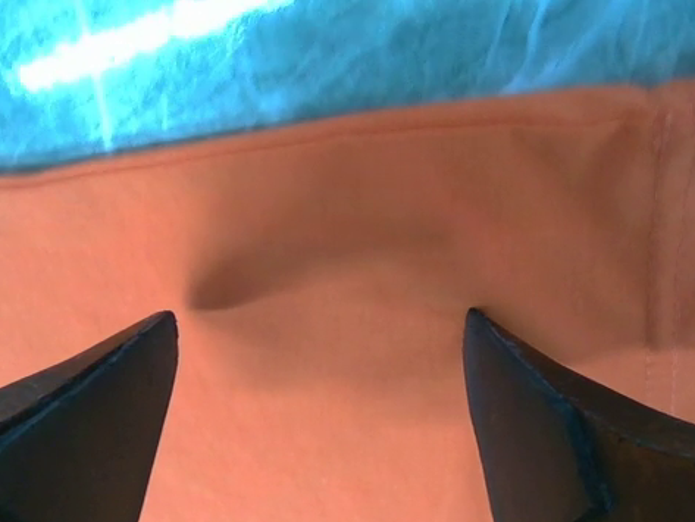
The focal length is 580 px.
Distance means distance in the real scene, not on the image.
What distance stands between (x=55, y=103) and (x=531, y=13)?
10.9 centimetres

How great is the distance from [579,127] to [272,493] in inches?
5.82

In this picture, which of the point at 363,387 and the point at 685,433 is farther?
the point at 363,387

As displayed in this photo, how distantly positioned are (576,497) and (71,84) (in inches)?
5.17

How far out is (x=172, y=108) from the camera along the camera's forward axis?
13.2cm

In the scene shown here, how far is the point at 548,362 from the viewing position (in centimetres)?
10.7

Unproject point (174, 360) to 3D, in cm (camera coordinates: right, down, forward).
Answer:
(-4.4, 2.5, 14.6)

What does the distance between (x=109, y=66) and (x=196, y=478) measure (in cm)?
13.5

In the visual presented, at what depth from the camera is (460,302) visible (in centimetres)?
14.8

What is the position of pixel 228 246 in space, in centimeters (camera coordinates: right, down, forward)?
(-3.1, -0.4, 14.8)

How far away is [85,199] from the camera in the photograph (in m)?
0.147

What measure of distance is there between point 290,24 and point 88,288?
93 mm

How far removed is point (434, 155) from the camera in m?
0.130

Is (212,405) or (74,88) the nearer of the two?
(74,88)

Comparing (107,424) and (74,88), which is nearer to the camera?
(107,424)

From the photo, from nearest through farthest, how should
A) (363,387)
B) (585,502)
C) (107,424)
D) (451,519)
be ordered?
1. (585,502)
2. (107,424)
3. (363,387)
4. (451,519)

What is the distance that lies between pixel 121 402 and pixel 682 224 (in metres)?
0.126

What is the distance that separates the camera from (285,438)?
0.591ft

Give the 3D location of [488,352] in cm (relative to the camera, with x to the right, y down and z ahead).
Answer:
(3.0, 1.9, 12.3)

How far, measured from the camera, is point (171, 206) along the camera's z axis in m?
0.144

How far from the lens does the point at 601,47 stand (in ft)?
0.377

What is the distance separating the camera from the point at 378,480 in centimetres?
18.4

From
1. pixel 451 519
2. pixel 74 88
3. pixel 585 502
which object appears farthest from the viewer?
pixel 451 519
